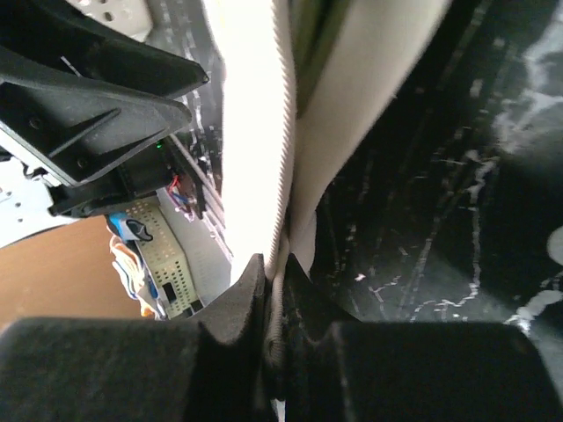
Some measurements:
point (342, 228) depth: 182 mm.
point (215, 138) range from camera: 306 mm.
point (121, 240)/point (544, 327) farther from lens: Point (121, 240).
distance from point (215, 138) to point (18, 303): 1109 mm.
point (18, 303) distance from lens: 1047 mm.
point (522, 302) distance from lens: 108 mm.
